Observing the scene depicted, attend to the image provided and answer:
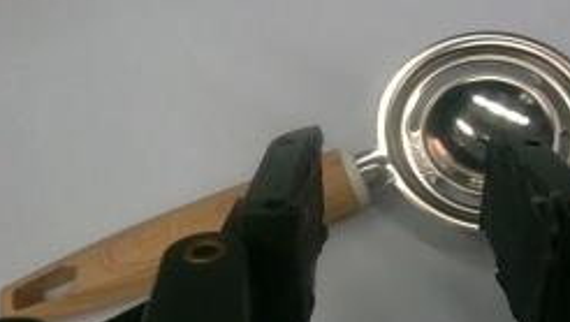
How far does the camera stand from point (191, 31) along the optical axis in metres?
0.22

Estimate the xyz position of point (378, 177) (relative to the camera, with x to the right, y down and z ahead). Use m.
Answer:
(0.031, 0.005, 0.161)

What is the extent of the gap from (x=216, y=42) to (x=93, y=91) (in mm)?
54

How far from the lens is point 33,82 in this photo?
229mm

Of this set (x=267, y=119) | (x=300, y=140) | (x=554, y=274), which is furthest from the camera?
(x=267, y=119)

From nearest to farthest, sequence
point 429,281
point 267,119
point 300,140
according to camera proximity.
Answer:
point 300,140
point 429,281
point 267,119

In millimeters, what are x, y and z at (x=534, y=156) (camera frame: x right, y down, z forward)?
(46, -1, 87)

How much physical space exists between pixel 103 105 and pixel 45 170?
0.108ft

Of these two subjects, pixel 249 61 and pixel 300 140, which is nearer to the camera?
pixel 300 140

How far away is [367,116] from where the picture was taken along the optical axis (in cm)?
18.4

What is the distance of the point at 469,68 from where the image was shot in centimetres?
17.0

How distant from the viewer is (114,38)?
230 millimetres

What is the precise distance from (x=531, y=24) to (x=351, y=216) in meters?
0.10

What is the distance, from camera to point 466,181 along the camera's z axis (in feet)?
0.51

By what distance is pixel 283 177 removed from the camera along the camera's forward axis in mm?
89

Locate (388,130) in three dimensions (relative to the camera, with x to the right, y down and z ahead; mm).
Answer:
(35, -10, 167)

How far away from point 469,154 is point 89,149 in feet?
0.47

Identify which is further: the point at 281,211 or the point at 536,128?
the point at 536,128

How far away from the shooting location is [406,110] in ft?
0.56

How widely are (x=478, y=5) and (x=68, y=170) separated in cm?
17.3

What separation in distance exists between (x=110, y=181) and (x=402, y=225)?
11.0 cm

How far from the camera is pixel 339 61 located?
197 mm

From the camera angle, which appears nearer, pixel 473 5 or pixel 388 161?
pixel 388 161
